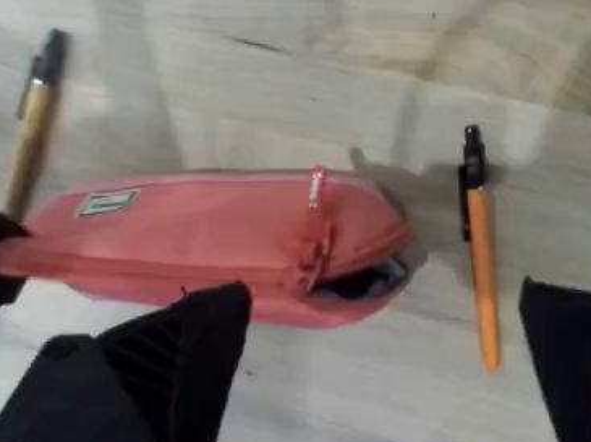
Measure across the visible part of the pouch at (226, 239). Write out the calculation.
True size: about 22.5 cm
Edges: (29, 221), (421, 257)
Size in pixels = sqrt((421 - 29)^2 + (257 - 221)^2) = 394 px
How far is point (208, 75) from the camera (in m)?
0.34
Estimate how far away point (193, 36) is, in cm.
33.7
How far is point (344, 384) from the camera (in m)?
0.39
